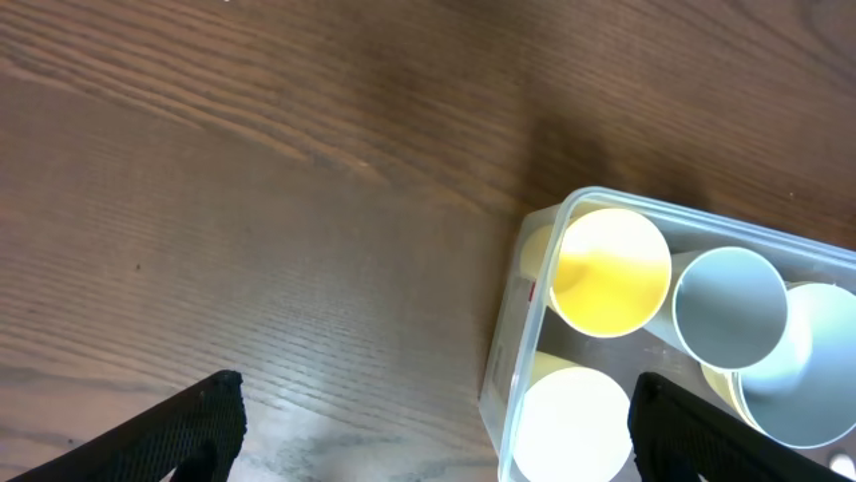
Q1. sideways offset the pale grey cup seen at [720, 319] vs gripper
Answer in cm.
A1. right by 20.0

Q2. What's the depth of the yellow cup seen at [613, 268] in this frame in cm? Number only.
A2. 30.2

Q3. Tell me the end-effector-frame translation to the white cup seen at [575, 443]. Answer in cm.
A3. right by 8.5, down by 14.5 and forward by 10.4

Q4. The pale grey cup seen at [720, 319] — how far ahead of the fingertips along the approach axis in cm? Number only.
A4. 17.4

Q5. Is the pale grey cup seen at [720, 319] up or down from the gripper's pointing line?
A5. down

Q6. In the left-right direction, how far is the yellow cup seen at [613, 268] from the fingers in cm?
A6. right by 12.7

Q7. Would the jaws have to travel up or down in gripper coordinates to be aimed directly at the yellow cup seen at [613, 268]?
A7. down

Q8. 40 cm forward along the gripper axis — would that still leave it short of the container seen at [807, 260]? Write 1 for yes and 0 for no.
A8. 0

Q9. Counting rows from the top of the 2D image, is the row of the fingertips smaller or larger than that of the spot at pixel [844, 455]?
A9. smaller

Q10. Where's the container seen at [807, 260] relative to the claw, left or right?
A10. right

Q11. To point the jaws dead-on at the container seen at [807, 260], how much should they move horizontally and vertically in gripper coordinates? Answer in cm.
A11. right by 23.7 and down by 5.8

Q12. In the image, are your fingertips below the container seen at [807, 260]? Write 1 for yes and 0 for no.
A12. 1

